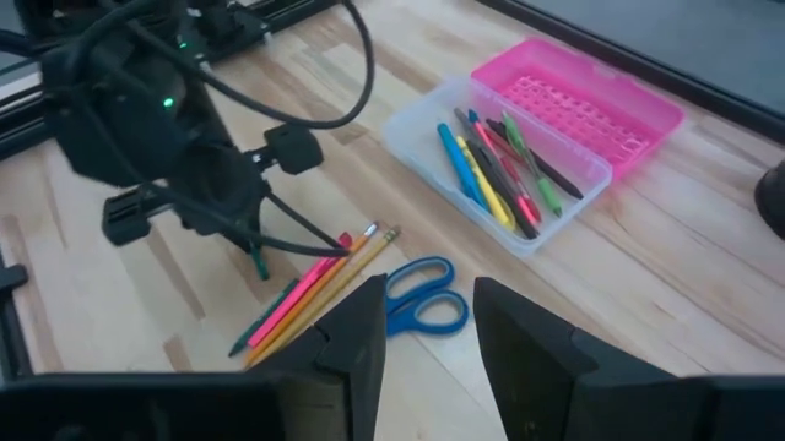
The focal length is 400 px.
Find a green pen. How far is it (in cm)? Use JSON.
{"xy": [513, 134], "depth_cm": 43.4}
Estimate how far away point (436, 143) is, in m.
0.466
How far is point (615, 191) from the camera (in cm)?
41.4
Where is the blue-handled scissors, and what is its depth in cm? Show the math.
Pixel: (405, 306)
Opposite edges: (425, 258), (428, 334)
Size in pixels = √((428 - 425)² + (334 - 258)²) = 76 px
Physical size ≈ 7.1 cm
Depth = focal length · physical size / size in pixels = 400 · 7.1 / 76 = 37.4 cm
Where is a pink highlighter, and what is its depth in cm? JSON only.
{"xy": [325, 262], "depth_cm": 38.1}
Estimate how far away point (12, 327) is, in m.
0.373
